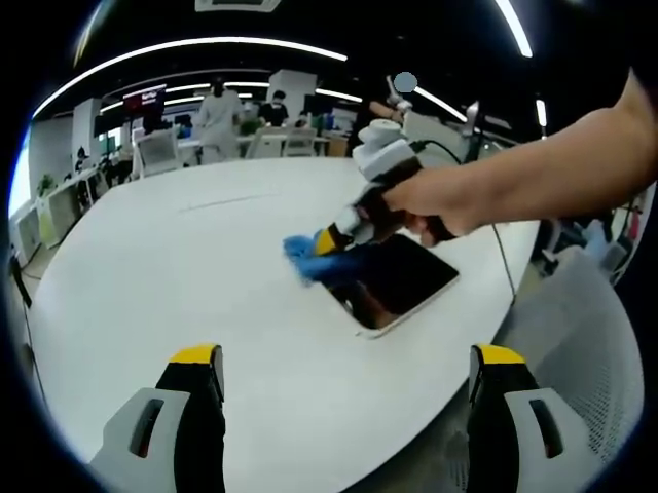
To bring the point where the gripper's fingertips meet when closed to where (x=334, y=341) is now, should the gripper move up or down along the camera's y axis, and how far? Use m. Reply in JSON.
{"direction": "down", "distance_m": 0.044}

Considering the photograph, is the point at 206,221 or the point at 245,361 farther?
the point at 206,221

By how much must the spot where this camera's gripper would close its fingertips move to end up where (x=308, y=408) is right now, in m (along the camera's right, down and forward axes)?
(-0.024, 0.081, 0.023)

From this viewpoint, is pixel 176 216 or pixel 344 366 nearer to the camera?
pixel 344 366

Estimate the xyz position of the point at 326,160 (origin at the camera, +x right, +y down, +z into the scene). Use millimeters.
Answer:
(-79, -517, 1177)

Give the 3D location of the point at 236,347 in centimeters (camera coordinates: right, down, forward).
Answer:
(-10.3, 9.6, 18.5)

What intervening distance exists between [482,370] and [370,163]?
21.9 centimetres

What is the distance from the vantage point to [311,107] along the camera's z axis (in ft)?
12.098

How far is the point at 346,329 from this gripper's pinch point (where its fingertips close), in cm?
11.3

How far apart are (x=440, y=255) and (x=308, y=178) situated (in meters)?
0.542

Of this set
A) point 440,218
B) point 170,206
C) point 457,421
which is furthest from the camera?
point 170,206

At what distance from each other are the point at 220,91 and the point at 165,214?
2168mm

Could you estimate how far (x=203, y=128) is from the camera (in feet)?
5.824

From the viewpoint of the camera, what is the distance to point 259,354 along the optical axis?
184mm

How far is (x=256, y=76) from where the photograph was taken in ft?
13.399

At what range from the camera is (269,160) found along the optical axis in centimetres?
101.4

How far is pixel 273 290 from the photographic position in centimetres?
26.6

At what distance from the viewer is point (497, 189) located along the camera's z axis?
0.151 metres

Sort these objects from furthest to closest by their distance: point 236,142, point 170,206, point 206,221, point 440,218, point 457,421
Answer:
point 236,142, point 170,206, point 206,221, point 440,218, point 457,421

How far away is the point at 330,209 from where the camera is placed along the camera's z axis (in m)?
0.522

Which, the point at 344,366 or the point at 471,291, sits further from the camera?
the point at 471,291

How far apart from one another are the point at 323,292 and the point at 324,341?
3.00 inches

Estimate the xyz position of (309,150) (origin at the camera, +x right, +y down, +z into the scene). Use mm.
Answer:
(-513, -1706, 3415)

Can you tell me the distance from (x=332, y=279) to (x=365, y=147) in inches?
6.94

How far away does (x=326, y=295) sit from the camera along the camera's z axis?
271 millimetres

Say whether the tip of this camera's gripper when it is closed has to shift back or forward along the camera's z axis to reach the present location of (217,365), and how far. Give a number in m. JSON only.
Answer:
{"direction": "back", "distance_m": 0.039}

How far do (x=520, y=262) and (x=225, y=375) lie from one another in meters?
0.671
